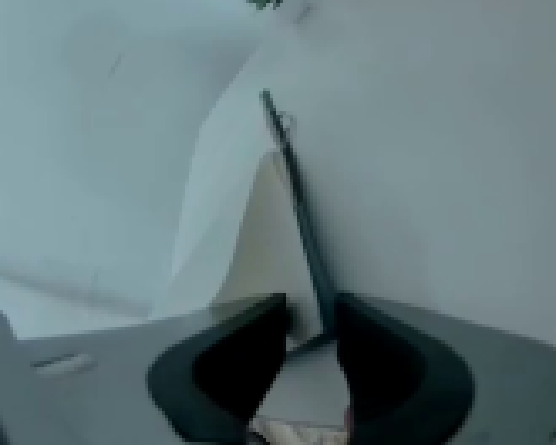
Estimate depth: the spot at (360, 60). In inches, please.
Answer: About 5.8 inches.
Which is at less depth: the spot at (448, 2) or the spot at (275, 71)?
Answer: The spot at (448, 2).
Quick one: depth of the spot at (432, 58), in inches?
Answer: About 3.8 inches.
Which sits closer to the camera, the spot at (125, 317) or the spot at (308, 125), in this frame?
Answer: The spot at (308, 125).
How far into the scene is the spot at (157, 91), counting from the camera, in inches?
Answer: About 22.8 inches.
